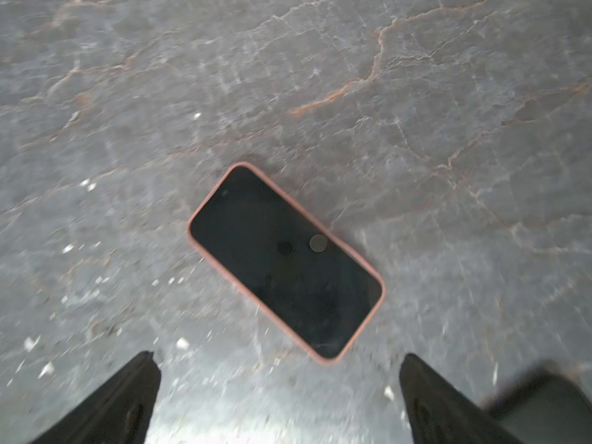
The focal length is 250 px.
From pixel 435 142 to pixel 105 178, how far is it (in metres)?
0.277

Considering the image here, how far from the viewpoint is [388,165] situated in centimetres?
20.8

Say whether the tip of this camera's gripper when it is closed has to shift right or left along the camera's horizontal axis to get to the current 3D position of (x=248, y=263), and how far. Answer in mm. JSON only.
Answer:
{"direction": "left", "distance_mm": 31}

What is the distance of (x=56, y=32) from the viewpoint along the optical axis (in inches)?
8.45

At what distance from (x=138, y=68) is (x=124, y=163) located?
0.082 m

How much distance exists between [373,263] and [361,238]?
0.020 meters

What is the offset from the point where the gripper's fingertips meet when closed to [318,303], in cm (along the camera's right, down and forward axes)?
(2.1, 0.5, 8.9)

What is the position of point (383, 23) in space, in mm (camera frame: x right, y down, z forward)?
(76, -162, 222)

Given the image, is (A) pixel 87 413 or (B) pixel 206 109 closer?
(A) pixel 87 413

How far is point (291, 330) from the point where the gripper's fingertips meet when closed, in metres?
0.091

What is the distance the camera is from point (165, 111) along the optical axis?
8.21 inches

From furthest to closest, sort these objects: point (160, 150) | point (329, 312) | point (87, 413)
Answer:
1. point (160, 150)
2. point (329, 312)
3. point (87, 413)

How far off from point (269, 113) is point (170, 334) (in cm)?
18.6

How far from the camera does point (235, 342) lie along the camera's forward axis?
18.9cm

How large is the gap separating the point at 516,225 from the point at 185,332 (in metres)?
0.270

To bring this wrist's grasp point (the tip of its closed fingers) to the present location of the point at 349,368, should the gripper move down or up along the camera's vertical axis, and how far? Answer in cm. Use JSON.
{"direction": "down", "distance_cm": 5.2}

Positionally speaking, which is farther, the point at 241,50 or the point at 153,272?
the point at 241,50

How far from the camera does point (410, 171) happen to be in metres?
0.208

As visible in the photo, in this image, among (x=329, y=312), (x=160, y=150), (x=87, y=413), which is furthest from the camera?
(x=160, y=150)

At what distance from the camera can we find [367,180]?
206mm

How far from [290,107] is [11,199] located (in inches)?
9.80

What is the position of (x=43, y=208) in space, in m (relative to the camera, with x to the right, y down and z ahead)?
(-0.213, -0.011, 0.197)

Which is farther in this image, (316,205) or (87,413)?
(316,205)

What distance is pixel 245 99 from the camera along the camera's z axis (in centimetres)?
21.1

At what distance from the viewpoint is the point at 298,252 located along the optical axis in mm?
188

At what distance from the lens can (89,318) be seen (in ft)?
0.616

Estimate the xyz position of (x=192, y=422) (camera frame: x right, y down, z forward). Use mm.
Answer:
(-78, 140, 182)
